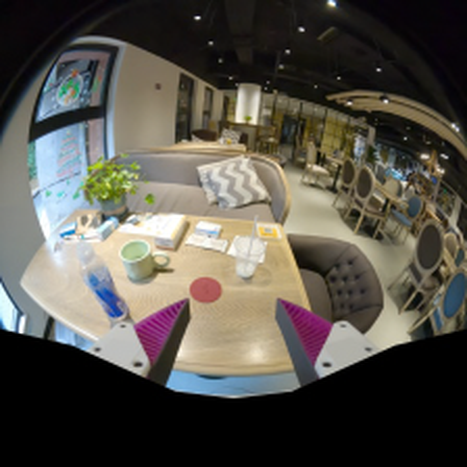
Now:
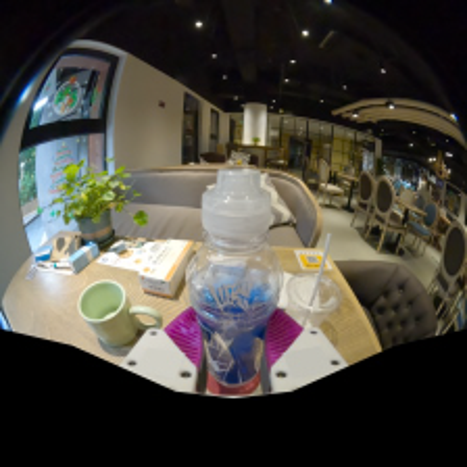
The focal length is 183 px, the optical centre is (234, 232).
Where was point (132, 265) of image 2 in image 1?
[145, 231]
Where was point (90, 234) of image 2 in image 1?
[111, 211]
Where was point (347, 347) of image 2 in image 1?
[277, 286]
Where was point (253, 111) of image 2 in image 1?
[247, 91]
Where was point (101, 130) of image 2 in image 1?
[101, 115]
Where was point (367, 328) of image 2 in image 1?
[297, 279]
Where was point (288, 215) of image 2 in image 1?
[265, 195]
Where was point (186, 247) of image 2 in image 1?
[182, 218]
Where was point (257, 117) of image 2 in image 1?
[250, 97]
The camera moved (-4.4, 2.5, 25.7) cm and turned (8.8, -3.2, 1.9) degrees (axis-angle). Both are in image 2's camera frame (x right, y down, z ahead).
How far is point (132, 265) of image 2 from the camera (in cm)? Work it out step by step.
Match in image 1: (145, 231)
Lens distortion: too large to triangulate
Depth ≈ 43.0 cm
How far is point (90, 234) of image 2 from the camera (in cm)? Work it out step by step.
Match in image 1: (111, 211)
Lens distortion: too large to triangulate
Depth ≈ 45.1 cm
